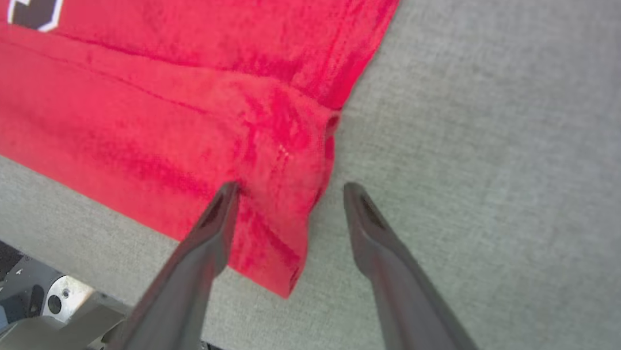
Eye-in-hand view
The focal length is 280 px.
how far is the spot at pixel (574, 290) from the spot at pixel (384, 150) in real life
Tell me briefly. Estimated: 9.9 cm.
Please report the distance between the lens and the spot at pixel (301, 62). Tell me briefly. About 11.4 cm.
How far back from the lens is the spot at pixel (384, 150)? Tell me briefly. That's 11.9 cm.
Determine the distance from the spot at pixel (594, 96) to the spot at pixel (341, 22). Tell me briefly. ~10.2 cm
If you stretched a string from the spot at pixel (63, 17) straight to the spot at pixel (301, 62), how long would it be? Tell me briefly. That's roughly 11.6 cm.
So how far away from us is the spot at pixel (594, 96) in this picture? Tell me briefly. 11.3 cm.
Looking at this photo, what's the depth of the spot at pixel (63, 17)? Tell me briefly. Approximately 11.9 cm.
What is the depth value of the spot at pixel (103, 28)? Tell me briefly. Somewhere near 11.8 cm.
